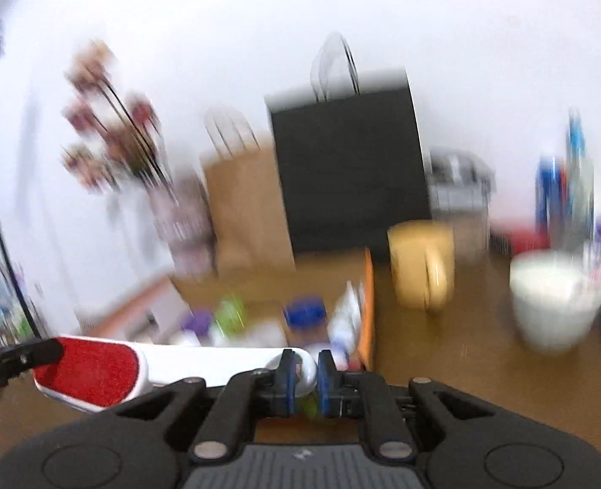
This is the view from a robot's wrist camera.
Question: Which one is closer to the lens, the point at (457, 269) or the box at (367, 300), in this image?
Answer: The box at (367, 300).

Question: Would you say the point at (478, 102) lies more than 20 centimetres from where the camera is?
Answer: Yes.

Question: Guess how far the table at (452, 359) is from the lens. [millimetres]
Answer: 277 millimetres.

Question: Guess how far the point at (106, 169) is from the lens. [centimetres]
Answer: 61.6 centimetres.

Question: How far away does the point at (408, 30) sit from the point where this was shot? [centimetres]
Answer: 48.8 centimetres.

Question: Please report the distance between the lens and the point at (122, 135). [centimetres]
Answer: 53.7 centimetres.

